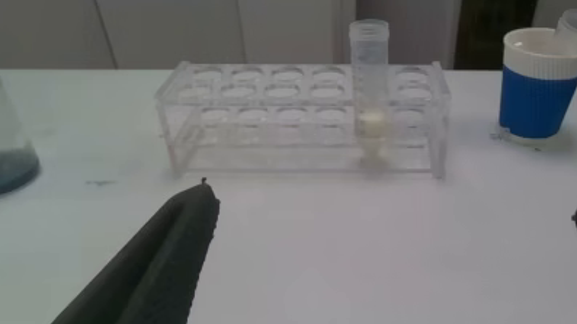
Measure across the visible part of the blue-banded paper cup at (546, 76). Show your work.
True size ≈ 10.3 cm
Endpoints: (543, 139), (549, 29)
Size in the image = sqrt((549 - 543)^2 + (139 - 29)^2) = 110 px
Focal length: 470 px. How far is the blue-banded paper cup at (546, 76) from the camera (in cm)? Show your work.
Depth = focal length * true size / size in the image = 470 * 10.3 / 110 = 44.0 cm
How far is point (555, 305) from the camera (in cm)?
30.2
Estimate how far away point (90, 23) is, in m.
1.323
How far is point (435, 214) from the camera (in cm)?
37.5
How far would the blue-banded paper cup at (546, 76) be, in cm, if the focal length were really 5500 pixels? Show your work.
Depth = focal length * true size / size in the image = 5500 * 10.3 / 110 = 515.0 cm
